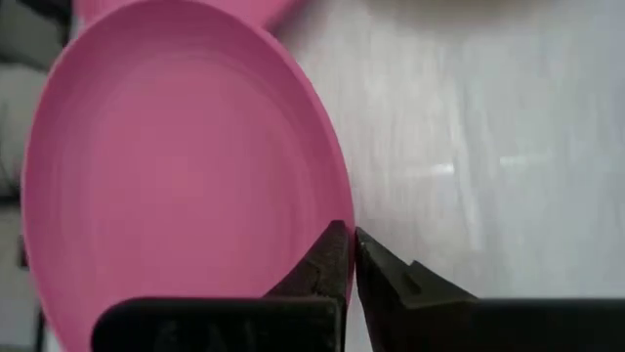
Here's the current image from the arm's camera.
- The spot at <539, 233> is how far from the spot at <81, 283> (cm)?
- approx. 24.3 centimetres
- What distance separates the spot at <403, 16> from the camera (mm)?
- approx. 204 millimetres
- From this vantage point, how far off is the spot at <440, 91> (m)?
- approx. 0.192 metres
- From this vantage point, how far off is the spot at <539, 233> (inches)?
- approx. 6.6 inches
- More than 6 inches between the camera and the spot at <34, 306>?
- yes
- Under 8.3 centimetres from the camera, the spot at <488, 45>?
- no
